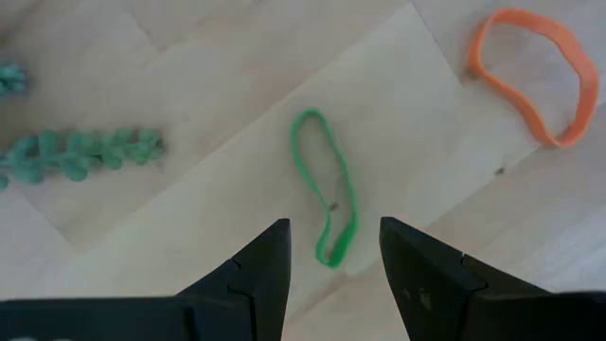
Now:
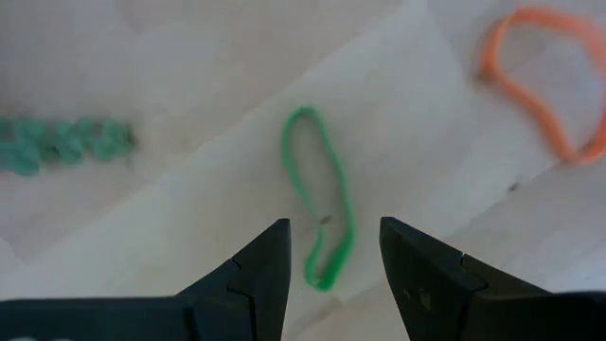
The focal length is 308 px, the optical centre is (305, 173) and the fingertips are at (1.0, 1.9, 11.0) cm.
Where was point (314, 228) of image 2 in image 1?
[323, 214]
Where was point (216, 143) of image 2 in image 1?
[233, 144]
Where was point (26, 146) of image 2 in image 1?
[77, 155]
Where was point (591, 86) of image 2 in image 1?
[565, 78]
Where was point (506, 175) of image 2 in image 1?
[492, 161]
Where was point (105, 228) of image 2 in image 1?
[143, 222]
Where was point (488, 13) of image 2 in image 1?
[471, 16]
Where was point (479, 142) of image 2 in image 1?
[467, 132]
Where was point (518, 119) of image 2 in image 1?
[502, 110]
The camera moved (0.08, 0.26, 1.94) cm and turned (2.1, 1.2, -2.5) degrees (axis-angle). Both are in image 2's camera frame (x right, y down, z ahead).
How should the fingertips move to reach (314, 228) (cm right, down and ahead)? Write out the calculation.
Same point in image 1: (323, 214)
Lens distortion: small
Corrected for the turn = (323, 214) rotated by (-2.1, -1.2, 2.5) degrees = (315, 226)
Shift in y = 226 − 228 = -2 px, too small to triangulate
Estimated depth ≈ 13.9 cm
Right of the camera = (x − centre x) × depth ÷ focal length = (314 − 305) × 13.9 ÷ 308 = 0.4 cm
Down from the camera = (y − centre y) × depth ÷ focal length = (228 − 173) × 13.9 ÷ 308 = 2.5 cm
From the fingertips = (right, down, depth) − fingertips = (0.4, 2.5, 13.9) − (1.0, 1.9, 11.0) = (-0.6, 0.6, 2.9) cm
Between the fingers? no
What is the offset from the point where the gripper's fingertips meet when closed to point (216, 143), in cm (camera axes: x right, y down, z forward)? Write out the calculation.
Same point in image 1: (233, 144)
Lens distortion: small, but the shift is too small to rely on once the turn is undone
Estimated depth ≈ 13.0 cm
Right of the camera = (x − centre x) × depth ÷ focal length = (216 − 305) × 13.0 ÷ 308 = -3.8 cm
Down from the camera = (y − centre y) × depth ÷ focal length = (143 − 173) × 13.0 ÷ 308 = -1.3 cm
From the fingertips = (right, down, depth) − fingertips = (-3.8, -1.3, 13.0) − (1.0, 1.9, 11.0) = (-4.8, -3.2, 2.0) cm
Between the fingers? no
